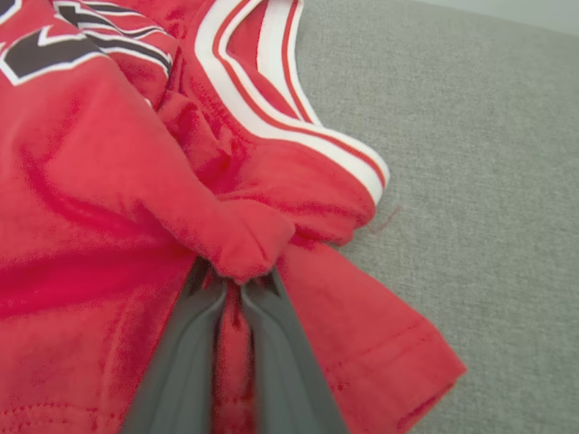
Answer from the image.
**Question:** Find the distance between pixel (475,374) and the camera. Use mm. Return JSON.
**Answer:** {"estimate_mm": 132}

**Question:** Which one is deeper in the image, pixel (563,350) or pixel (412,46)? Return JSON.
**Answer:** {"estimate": "pixel (412,46)"}

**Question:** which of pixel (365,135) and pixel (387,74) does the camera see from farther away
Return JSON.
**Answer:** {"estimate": "pixel (387,74)"}

